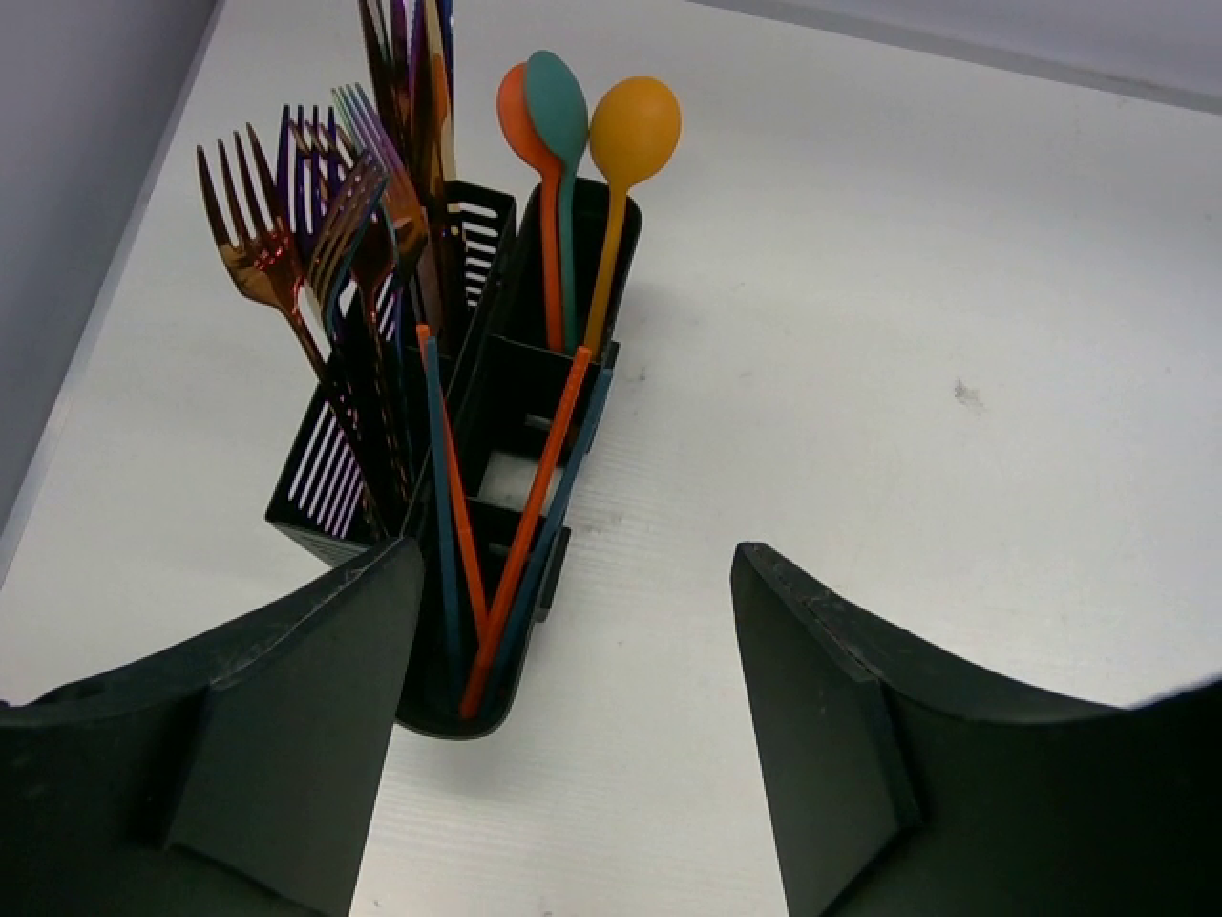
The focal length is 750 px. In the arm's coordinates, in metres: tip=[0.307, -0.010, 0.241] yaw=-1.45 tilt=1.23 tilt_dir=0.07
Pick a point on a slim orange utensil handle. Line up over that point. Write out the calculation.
Slim orange utensil handle: at (617, 211)
Where the gripper would land: (530, 662)
Error right in the picture ≈ 0.027 m
Error up in the picture ≈ 0.182 m
Picture right, in the arm's axes = (cos(yaw), sin(yaw)) = (cos(-1.45), sin(-1.45)) = (0.121, -0.993)
Picture up, in the arm's axes = (-sin(yaw), cos(yaw)) = (0.993, 0.121)
Move = error right × picture right + error up × picture up = 0.027 × (0.121, -0.993) + 0.182 × (0.993, 0.121) = (0.184, -0.005) m
Target = tip + move = (0.307, -0.010) + (0.184, -0.005) = (0.491, -0.015) m
Length of the move = √(0.184² + (-0.005)²) = 0.184 m
Lined up before moving (within 0.02 m)? 0.184 ≥ 0.02, so no
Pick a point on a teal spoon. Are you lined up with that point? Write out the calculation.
Teal spoon: at (558, 109)
Where the gripper would land: (530, 662)
Error right in the picture ≈ -0.002 m
Error up in the picture ≈ 0.209 m
Picture right, in the arm's axes = (cos(yaw), sin(yaw)) = (cos(-1.45), sin(-1.45)) = (0.121, -0.993)
Picture up, in the arm's axes = (-sin(yaw), cos(yaw)) = (0.993, 0.121)
Move = error right × picture right + error up × picture up = -0.002 × (0.121, -0.993) + 0.209 × (0.993, 0.121) = (0.207, 0.027) m
Target = tip + move = (0.307, -0.010) + (0.207, 0.027) = (0.514, 0.017) m
Length of the move = √(0.207² + 0.027²) = 0.209 m
Lined up (within 0.02 m)? 0.209 ≥ 0.02, so no
